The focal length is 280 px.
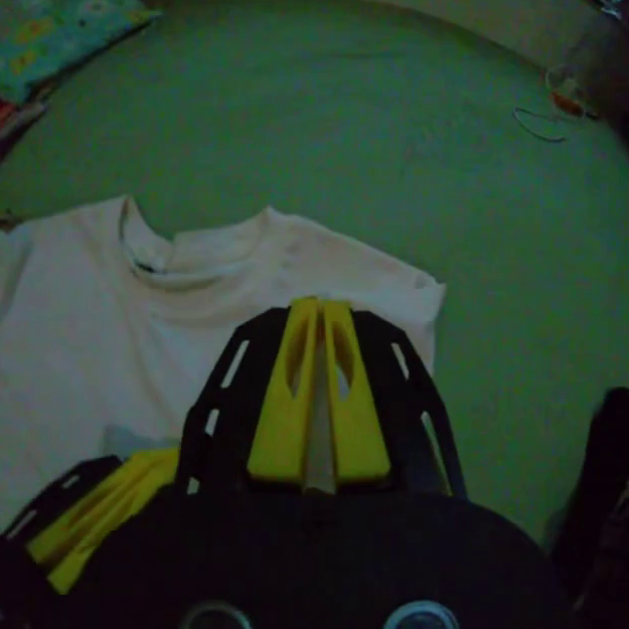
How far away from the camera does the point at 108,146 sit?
0.434 metres

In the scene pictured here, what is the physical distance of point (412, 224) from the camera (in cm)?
38.5

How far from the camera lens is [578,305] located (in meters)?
0.356

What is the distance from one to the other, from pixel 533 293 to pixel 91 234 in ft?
2.275

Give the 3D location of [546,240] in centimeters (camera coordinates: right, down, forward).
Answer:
(42.3, -13.7, 39.8)

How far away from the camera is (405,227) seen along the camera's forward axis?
0.382 meters

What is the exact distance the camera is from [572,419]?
0.973 ft

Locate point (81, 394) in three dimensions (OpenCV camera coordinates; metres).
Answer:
(-0.314, 0.105, 0.296)

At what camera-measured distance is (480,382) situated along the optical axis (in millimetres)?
316

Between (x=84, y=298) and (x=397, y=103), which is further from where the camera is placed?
(x=397, y=103)

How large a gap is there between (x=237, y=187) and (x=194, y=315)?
0.674ft

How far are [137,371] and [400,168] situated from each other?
1.621ft

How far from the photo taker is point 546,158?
49.9 cm

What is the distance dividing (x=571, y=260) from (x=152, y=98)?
3.141ft

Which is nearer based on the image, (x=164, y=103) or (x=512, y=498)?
(x=512, y=498)

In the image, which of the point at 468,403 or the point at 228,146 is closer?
the point at 468,403

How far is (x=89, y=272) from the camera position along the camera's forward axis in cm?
33.7

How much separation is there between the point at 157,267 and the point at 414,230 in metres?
0.353

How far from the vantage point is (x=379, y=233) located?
0.377m

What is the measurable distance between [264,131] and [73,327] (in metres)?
0.442

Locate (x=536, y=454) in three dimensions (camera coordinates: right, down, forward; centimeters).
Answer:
(30.3, 19.3, 28.4)
